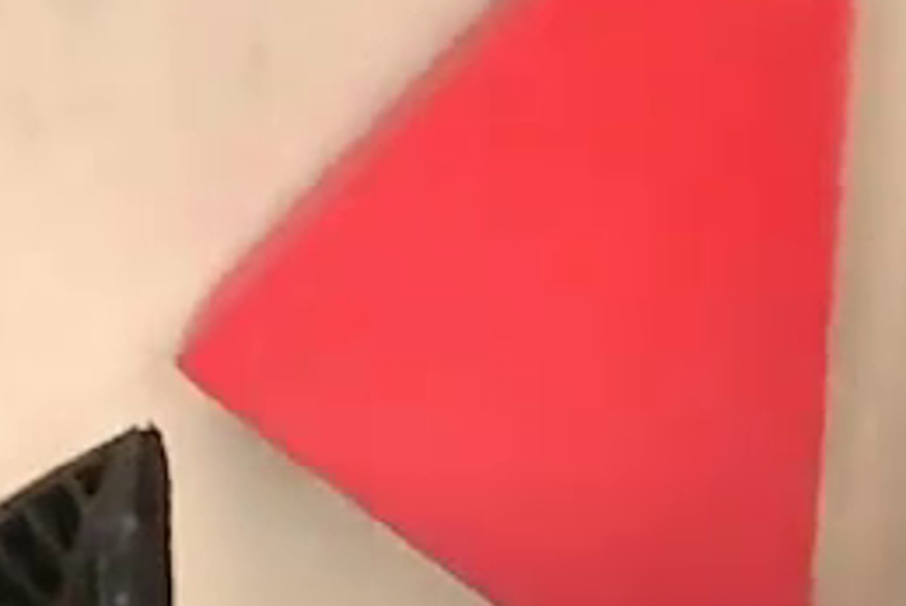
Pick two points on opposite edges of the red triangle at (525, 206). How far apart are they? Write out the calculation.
Actual size ~ 4.4 cm
Edges: (308, 189), (842, 231)
Size in pixels = sqrt((842 - 308)**2 + (231 - 189)**2) = 536 px
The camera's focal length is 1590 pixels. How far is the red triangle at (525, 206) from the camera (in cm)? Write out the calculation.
Depth = focal length * actual size / size in pixels = 1590 * 4.4 / 536 = 13.1 cm
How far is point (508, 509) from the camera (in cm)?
14.4
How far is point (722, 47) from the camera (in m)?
0.123
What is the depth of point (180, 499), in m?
0.155
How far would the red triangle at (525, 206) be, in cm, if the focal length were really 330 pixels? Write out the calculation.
Depth = focal length * actual size / size in pixels = 330 * 4.4 / 536 = 2.7 cm
